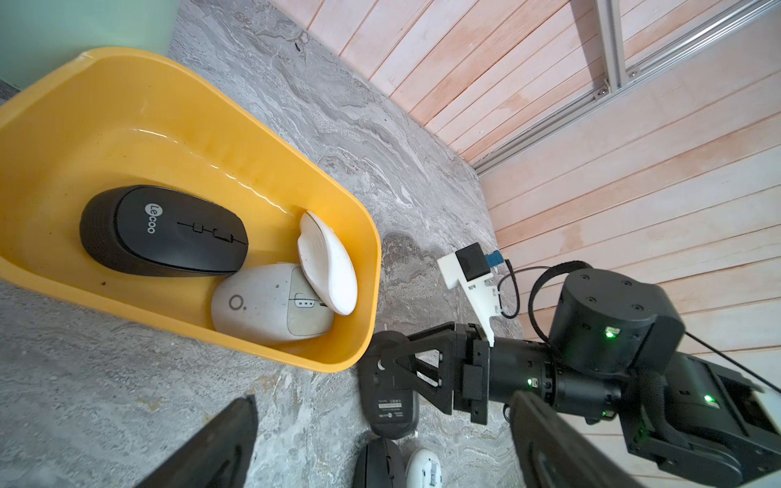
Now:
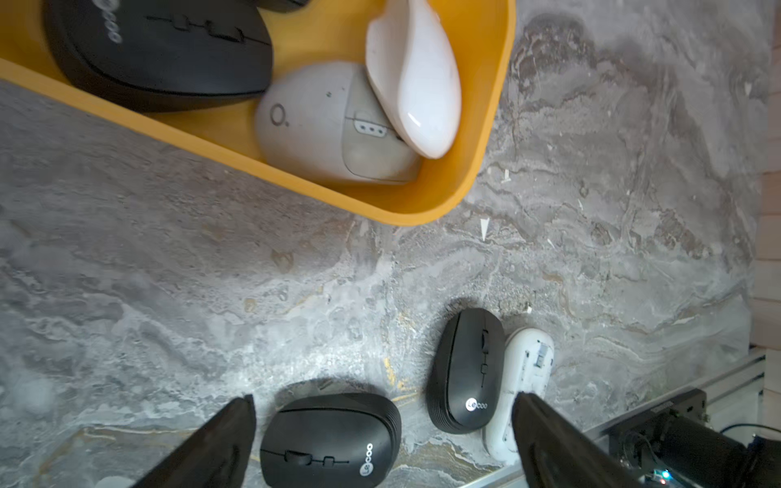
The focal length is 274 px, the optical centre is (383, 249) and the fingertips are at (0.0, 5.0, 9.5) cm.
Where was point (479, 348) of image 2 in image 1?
[386, 474]
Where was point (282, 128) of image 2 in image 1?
[240, 311]
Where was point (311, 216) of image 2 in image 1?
[244, 376]
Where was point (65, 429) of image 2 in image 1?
out of view
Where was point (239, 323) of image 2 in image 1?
out of view
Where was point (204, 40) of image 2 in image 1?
[209, 239]
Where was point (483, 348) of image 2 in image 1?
[389, 474]
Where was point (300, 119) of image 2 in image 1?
[255, 304]
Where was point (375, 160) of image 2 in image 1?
[307, 323]
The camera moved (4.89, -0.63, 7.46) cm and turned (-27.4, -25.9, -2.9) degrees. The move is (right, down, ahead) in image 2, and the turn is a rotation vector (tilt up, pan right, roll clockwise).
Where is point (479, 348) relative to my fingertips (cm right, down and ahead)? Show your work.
Match in image 1: (386, 474)
Lens distortion: small, but non-square pixels can throw off triangulation
Depth by eye: about 21.8 cm
Right of the camera: about 7.7 cm
Down from the camera: about 7.4 cm
From the fingertips = (right, down, depth) - fingertips = (7.7, 7.4, 21.8) - (0.0, 5.0, 9.5) = (7.7, 2.4, 12.3) cm
Would closing now pinch that exact spot? no
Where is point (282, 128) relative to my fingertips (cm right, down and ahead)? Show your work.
Match in image 1: (240, 311)
Lens distortion: small
Without the rotation = (240, 311) rotated by (27.4, 25.9, 2.9) degrees = (377, 172)
Parallax in x = 377 - 282 = 95 px
Pixels from centre = 377 - 383 = -6 px
Depth = (focal length * move right - pixels from centre * move ahead) / parallax = (274 * 4.89 - (-6) * 7.46) / 95 = (1339.86 - (-44.76)) / 95 = 1384.62 / 95 = 14.6 cm
Right of the camera: about -5.4 cm
Down from the camera: about -6.0 cm
From the fingertips = (right, down, depth) - fingertips = (-5.4, -6.0, 14.6) - (0.0, 5.0, 9.5) = (-5.4, -11.0, 5.1) cm
Would closing now pinch that exact spot? no
